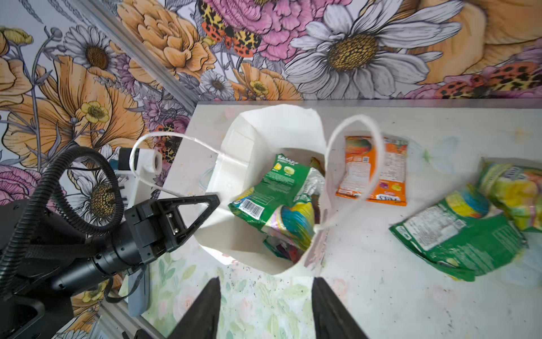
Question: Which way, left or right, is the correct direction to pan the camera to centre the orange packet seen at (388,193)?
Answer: Right.

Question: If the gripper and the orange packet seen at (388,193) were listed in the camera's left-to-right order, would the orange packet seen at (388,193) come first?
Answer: No.

